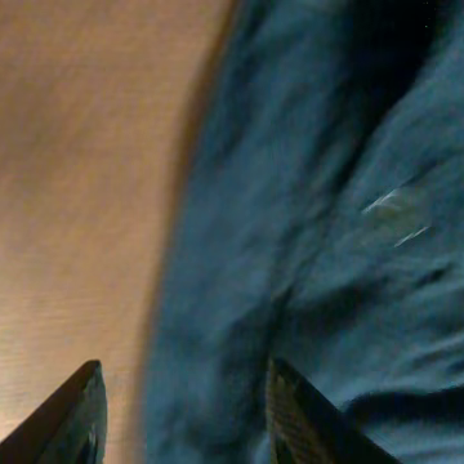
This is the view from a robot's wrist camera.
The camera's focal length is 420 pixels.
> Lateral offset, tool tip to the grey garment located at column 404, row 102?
right by 68 millimeters
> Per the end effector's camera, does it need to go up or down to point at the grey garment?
up
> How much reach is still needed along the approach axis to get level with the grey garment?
65 millimeters
